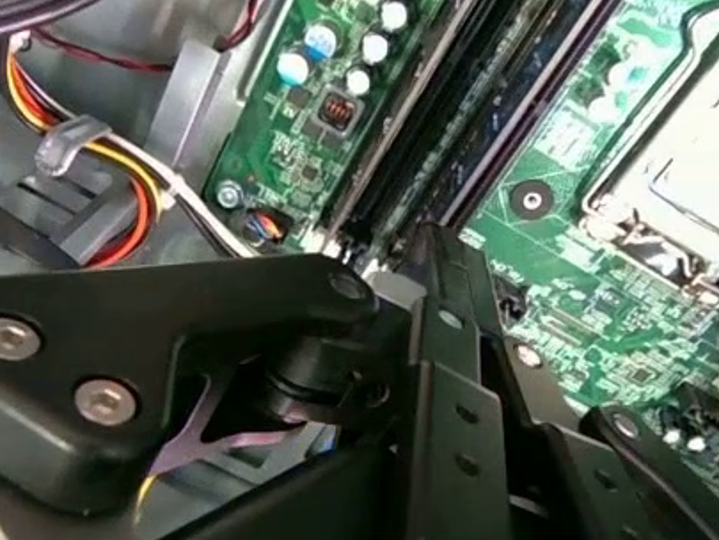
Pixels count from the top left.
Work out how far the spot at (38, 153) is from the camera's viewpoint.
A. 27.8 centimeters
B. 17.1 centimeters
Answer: B
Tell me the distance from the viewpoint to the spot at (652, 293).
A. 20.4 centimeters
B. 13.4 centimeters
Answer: A
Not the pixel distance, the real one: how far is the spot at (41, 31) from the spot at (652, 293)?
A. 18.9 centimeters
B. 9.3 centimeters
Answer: A
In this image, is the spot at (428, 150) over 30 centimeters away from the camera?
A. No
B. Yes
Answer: A
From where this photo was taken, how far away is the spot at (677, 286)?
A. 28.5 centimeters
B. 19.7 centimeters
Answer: B
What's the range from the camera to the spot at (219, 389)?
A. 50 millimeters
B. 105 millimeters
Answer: B
